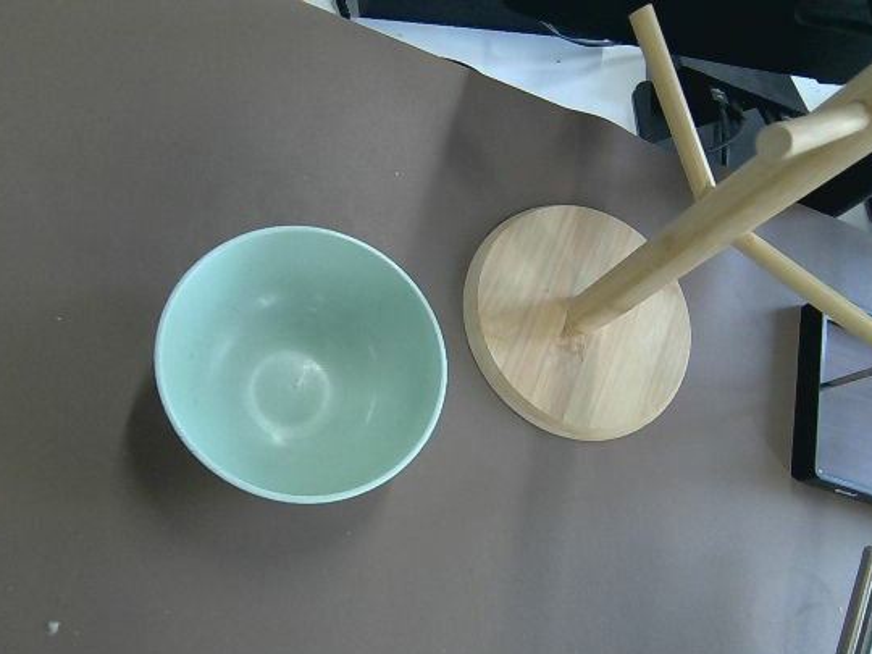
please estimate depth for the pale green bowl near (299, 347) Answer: around 39.0 centimetres
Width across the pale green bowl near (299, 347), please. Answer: around 13.2 centimetres
